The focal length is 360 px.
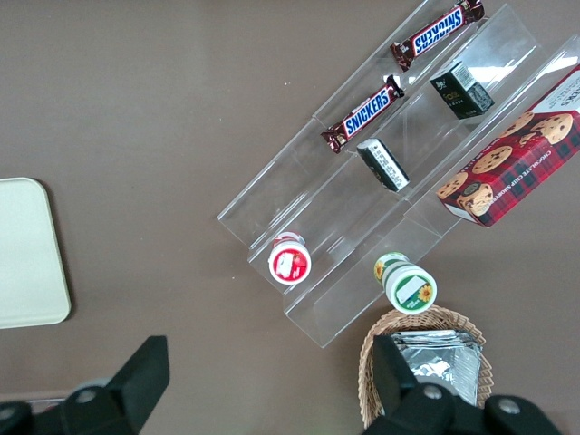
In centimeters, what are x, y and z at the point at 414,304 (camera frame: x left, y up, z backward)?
(-12.7, -9.7, -38.6)

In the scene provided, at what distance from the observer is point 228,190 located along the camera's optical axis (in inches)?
23.64

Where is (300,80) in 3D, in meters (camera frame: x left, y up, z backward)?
(-0.008, 0.215, -0.575)

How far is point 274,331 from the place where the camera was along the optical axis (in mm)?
641

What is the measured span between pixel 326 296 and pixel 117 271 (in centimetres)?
35.9

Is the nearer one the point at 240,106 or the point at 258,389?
the point at 240,106

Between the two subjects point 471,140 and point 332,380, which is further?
point 332,380

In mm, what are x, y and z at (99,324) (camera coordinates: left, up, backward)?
(344, -194, -635)

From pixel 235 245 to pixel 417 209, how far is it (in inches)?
11.93

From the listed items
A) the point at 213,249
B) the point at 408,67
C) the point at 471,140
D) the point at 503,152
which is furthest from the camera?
the point at 213,249

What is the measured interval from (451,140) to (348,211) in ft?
0.661

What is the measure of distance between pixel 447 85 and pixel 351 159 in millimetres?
172

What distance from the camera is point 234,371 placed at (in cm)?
65.2

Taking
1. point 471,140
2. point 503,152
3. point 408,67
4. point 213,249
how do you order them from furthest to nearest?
1. point 213,249
2. point 408,67
3. point 471,140
4. point 503,152

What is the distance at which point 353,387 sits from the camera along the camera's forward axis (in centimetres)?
66.6

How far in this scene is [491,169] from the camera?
0.363m

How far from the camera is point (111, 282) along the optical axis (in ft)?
2.039

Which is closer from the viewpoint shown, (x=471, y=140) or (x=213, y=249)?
(x=471, y=140)

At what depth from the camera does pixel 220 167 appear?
23.37 inches

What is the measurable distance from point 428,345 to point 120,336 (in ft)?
1.718

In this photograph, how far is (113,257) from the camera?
61.4 cm

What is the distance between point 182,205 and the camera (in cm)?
60.2

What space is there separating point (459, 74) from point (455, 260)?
0.324 m
